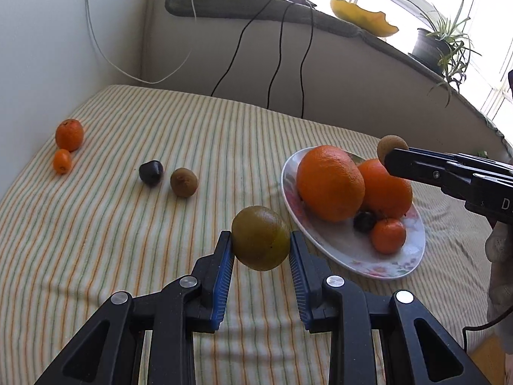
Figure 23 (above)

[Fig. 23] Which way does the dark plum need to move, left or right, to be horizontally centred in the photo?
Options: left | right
left
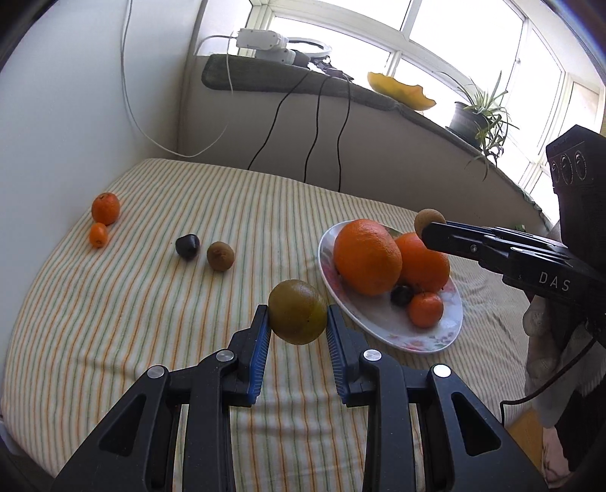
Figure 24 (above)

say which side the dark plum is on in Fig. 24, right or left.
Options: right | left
right
